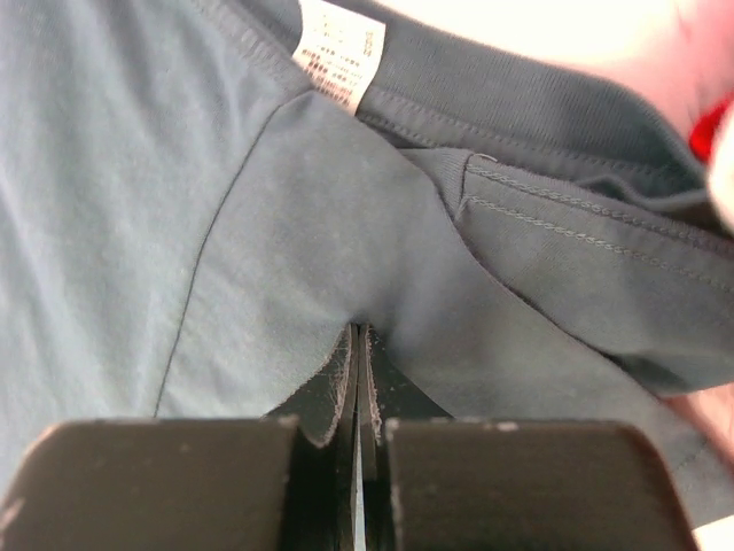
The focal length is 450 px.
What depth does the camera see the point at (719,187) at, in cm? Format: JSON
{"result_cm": 10}

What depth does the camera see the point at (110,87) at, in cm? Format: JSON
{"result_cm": 16}

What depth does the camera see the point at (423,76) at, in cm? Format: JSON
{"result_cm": 13}

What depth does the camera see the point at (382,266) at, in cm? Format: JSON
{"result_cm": 14}

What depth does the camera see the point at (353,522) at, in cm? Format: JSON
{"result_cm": 7}

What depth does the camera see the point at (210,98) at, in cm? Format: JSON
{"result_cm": 15}

